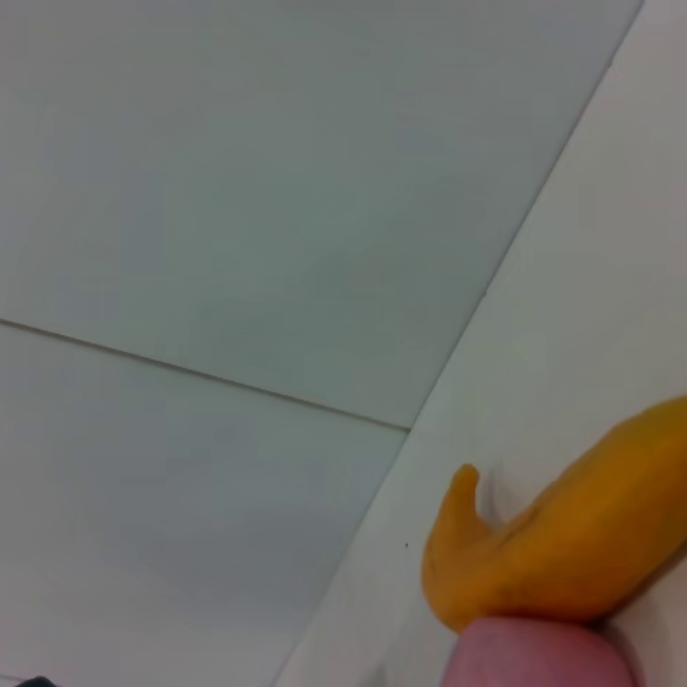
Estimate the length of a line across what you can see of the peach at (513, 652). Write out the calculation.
Physical size ~ 5.3 cm
Edge pixels: (451, 652), (619, 652)
Size in pixels = 619 - 451 = 168 px
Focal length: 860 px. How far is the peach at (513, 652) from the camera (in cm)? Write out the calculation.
Distance from the camera = focal length * physical size / size in pixels = 860 * 5.3 / 168 = 27.1 cm
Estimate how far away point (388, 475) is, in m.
0.59
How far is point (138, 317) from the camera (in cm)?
51.1
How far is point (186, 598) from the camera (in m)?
0.68
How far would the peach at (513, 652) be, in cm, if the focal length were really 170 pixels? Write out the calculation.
Distance from the camera = focal length * physical size / size in pixels = 170 * 5.3 / 168 = 5.4 cm
